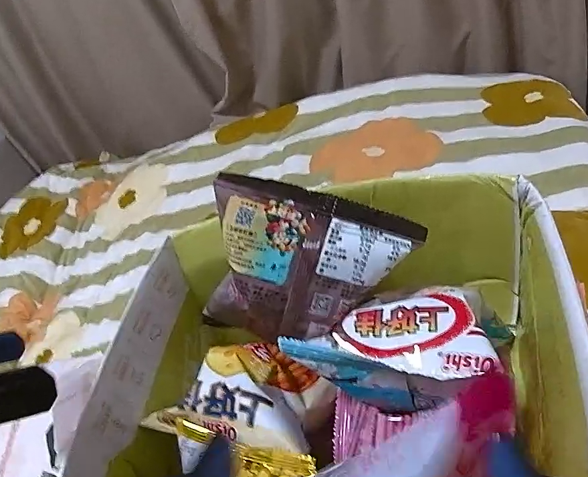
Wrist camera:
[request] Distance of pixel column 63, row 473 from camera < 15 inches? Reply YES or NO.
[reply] YES
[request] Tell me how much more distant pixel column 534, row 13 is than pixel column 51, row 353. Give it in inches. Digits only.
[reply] 6.8
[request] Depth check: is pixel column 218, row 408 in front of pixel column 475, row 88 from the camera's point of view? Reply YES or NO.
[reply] YES
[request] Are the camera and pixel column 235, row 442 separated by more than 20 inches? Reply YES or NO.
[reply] NO
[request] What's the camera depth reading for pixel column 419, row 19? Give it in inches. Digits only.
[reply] 43.7
